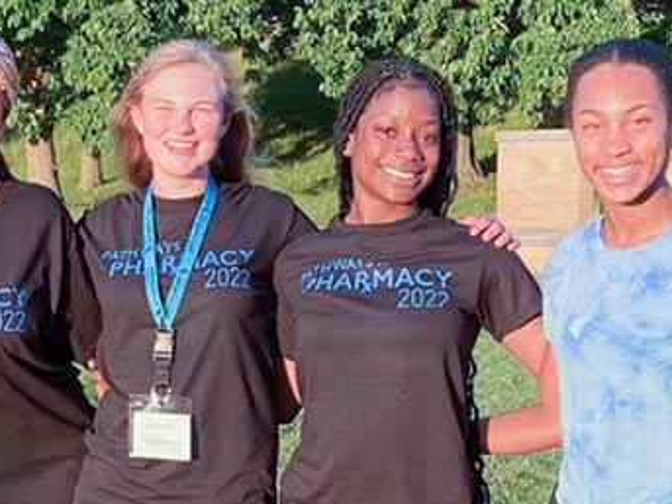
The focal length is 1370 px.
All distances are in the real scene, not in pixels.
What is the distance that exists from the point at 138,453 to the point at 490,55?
18.9 meters

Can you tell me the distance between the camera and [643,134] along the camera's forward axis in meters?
2.92

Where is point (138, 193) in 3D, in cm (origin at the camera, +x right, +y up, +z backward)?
(-51, 15, -352)

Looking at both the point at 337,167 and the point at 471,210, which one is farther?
the point at 471,210

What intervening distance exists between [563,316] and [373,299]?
42 cm

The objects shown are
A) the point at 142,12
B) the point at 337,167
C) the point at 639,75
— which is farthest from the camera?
the point at 142,12

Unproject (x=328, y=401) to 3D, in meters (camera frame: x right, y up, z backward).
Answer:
(-0.02, -0.34, -3.09)

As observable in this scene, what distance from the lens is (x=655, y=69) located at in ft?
9.68

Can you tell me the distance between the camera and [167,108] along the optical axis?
11.0ft

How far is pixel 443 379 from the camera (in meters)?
3.06

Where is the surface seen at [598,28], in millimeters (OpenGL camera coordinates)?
(3957, 3372, -20832)

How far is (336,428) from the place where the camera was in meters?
3.09

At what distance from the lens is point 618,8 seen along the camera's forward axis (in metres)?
20.9

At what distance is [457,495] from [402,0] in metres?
19.2

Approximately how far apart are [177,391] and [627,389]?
39.4 inches

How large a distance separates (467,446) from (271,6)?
809 inches

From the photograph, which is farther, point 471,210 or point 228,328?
point 471,210

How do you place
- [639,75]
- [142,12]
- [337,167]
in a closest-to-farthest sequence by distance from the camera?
[639,75] → [337,167] → [142,12]

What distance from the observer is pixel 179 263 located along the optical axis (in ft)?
10.5

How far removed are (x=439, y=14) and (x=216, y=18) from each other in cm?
355

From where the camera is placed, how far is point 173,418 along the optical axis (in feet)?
10.1

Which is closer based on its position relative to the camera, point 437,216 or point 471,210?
point 437,216

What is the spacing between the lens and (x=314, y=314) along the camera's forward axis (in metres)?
3.12
